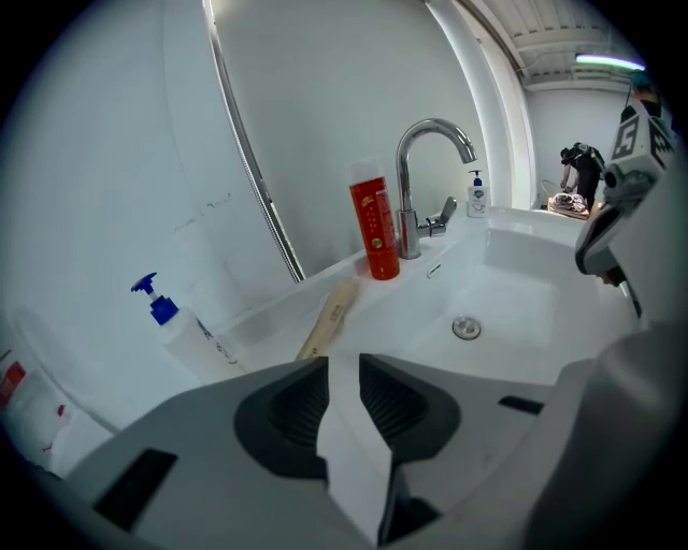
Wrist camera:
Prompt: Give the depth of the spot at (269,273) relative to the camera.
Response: ~275 millimeters

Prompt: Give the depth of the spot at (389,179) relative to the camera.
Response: ~500 millimeters

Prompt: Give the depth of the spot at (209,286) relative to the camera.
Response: ~231 millimeters

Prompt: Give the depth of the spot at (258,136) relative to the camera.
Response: ~300 millimeters

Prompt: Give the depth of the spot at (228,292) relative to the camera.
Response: ~250 millimeters

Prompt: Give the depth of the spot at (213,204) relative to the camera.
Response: ~201 millimeters

